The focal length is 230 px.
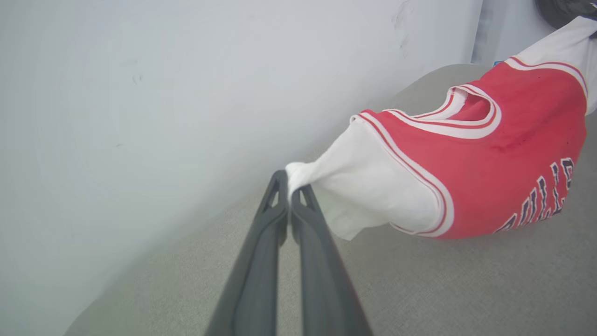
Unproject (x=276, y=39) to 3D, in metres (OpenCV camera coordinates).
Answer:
(-0.045, -0.272, 0.505)

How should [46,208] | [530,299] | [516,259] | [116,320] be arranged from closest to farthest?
[530,299], [516,259], [116,320], [46,208]

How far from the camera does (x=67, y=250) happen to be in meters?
0.512

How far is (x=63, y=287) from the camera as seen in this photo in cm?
50.9

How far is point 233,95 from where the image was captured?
0.523 metres

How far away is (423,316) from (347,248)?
114mm

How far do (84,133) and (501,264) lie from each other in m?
0.696

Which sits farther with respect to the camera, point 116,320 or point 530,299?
point 116,320

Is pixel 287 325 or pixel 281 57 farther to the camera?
pixel 281 57

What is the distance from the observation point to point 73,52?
0.359 meters

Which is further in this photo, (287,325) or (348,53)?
(348,53)

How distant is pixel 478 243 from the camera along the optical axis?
0.924 ft

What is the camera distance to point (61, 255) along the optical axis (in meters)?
0.508

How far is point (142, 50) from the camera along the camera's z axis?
40.4 cm

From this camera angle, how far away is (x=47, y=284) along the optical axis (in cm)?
51.5

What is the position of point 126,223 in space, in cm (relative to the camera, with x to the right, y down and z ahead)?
(-42.0, 15.4, 55.1)

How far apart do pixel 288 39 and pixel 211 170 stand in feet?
1.221

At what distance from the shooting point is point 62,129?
1.319 ft

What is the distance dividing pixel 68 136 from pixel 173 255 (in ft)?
0.990

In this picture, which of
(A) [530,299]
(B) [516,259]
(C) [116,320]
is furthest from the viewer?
(C) [116,320]

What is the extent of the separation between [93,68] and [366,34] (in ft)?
2.023

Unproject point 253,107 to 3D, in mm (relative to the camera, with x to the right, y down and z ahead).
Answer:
(-105, -132, 560)

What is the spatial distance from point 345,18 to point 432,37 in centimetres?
37.6
